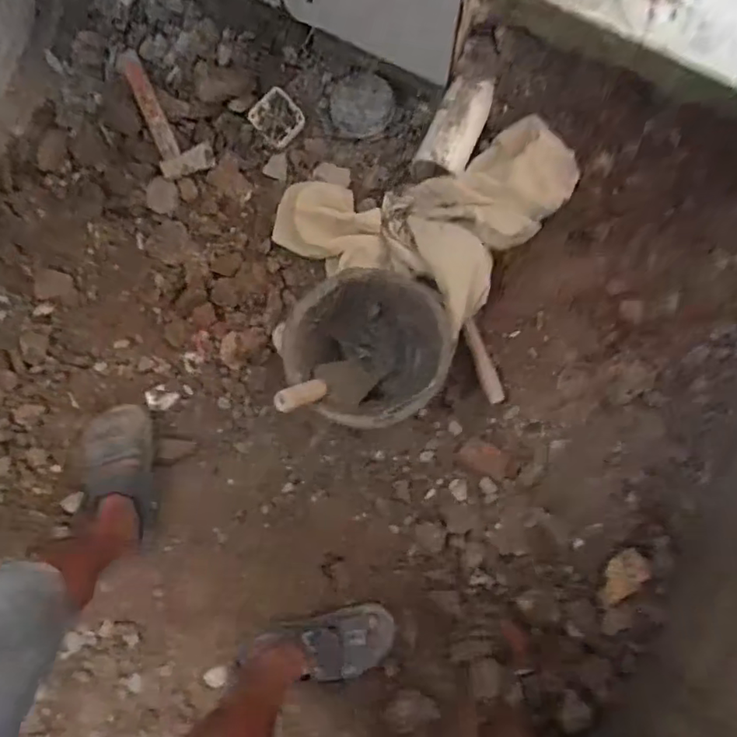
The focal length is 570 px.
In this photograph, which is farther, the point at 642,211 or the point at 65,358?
the point at 65,358

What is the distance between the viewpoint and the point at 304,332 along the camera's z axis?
35.46 inches

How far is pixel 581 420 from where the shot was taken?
39.52 inches

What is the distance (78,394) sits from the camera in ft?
3.681

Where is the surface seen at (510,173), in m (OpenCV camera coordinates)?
(0.234, -0.321, 0.943)

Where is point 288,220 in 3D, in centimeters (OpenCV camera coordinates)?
(-15.2, -28.0, 107.9)

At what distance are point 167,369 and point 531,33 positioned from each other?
87.7 centimetres

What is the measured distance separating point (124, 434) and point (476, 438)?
0.626 metres

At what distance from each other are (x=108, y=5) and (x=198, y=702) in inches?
54.38

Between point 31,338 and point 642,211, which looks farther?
point 31,338

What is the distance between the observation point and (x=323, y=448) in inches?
40.63

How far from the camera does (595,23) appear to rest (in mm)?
902

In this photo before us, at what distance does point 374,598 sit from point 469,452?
31.8 cm

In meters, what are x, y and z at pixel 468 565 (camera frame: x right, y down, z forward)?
(0.176, 0.347, 1.005)

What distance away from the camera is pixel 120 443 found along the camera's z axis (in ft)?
3.339

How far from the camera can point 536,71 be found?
982 mm

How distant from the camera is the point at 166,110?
1.156m

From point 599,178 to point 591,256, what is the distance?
135 mm

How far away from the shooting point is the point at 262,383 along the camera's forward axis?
1.048m

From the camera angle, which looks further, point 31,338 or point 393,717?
point 31,338

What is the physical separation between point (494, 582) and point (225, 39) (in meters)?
1.179
